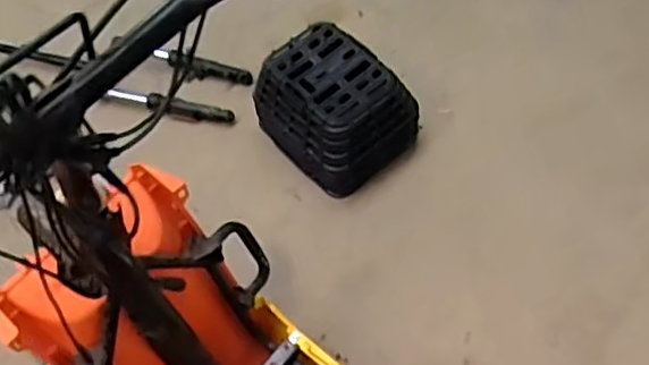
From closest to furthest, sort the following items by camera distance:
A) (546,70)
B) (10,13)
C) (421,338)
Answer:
(421,338) < (10,13) < (546,70)

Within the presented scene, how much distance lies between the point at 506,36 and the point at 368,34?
1.550 ft

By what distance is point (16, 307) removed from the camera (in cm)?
86.1

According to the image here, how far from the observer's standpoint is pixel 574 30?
2.082m

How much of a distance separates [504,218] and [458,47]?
69.1cm

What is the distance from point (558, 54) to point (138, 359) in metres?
1.533

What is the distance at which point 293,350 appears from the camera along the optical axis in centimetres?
109.0

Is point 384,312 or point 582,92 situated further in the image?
point 582,92

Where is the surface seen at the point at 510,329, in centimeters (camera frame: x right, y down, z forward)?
(35.3, 28.0, 131.2)

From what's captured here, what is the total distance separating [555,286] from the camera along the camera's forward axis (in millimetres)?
1425

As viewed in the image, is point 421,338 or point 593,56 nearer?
point 421,338

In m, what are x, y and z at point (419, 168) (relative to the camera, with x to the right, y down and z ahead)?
(0.216, -0.032, 1.575)

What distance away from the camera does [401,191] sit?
1.555 meters

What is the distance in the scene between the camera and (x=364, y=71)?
4.778 ft

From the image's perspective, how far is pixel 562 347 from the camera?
1272mm

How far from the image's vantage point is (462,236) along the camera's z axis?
4.899ft

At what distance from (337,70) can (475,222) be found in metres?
0.447

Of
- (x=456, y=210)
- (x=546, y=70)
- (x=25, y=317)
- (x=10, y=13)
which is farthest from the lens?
(x=546, y=70)

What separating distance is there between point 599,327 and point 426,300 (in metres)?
0.364

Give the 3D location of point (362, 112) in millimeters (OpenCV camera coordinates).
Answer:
(77, -142, 1405)

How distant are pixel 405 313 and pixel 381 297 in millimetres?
58

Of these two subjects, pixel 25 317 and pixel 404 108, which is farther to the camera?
pixel 404 108

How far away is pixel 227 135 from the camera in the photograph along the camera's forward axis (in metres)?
1.620
